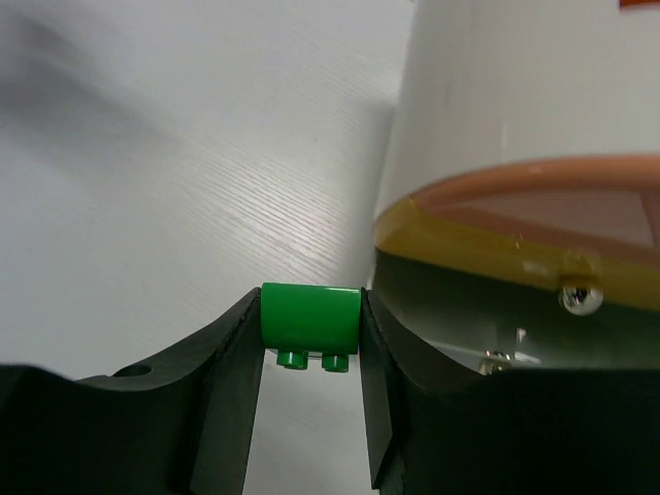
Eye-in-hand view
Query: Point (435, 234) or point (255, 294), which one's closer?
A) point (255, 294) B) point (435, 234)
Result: A
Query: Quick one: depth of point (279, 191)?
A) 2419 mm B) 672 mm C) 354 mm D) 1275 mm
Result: C
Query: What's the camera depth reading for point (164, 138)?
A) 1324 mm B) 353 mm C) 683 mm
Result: B
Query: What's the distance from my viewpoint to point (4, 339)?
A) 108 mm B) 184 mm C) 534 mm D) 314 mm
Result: D
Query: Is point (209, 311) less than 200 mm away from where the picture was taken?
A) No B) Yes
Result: A
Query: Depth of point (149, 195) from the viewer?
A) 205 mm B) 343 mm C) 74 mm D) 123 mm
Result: B
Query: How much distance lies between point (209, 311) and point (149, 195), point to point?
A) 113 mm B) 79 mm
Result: A
